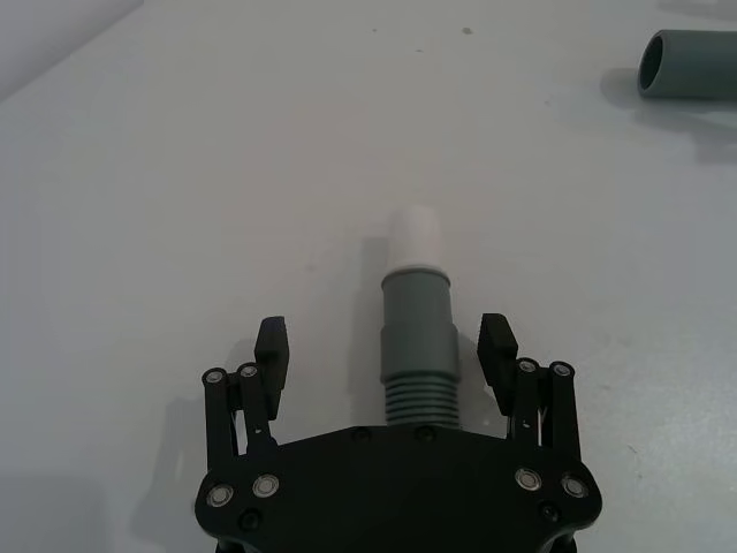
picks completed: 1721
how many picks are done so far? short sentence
1721 picks have been completed so far.
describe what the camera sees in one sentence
A black two-finger gripper is open around a grey ribbed tubular part with a white tip, and another grey tube sits at the upper right on a pale surface.
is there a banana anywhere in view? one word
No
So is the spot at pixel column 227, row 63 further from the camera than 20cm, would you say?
yes
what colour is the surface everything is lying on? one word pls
White
